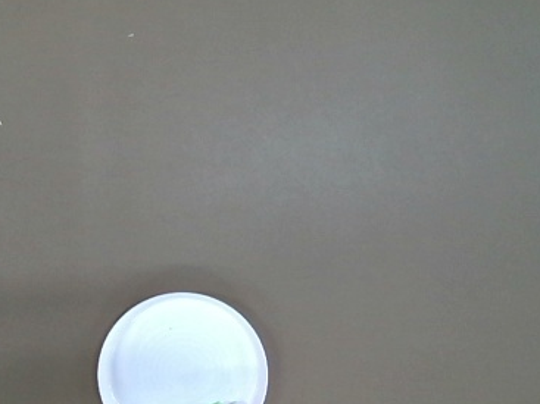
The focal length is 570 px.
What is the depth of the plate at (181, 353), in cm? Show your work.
Physical span ≈ 18.5 cm
Edge pixels: (97, 375), (267, 375)
Span in pixels = 267 - 97 = 170 px
Depth = focal length * physical span / span in pixels = 570 * 18.5 / 170 = 62.0 cm
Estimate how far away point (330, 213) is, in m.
0.616
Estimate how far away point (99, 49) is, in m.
0.602
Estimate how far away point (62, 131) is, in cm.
61.1
